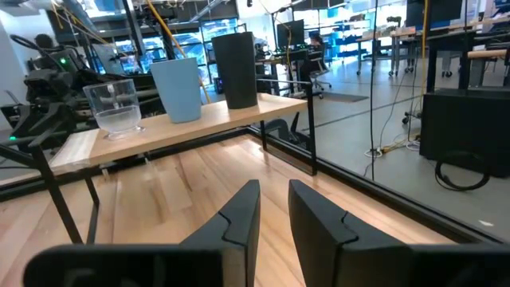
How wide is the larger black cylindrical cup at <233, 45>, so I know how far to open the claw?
67 mm
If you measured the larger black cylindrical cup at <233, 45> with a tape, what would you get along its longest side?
128 mm
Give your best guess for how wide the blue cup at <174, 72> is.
67 mm
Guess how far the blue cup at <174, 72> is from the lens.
410 mm
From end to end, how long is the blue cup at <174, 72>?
103 mm
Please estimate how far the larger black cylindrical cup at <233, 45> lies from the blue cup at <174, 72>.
114 mm
